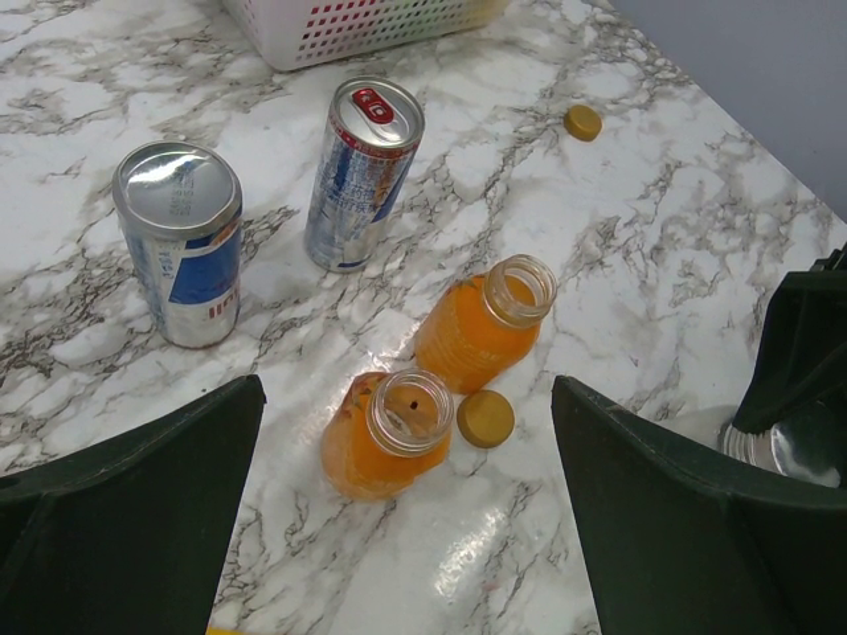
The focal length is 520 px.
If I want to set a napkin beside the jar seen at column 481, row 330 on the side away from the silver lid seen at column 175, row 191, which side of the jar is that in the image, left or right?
right
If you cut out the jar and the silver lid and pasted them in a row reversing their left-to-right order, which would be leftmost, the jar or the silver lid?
the jar
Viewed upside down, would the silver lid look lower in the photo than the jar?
yes
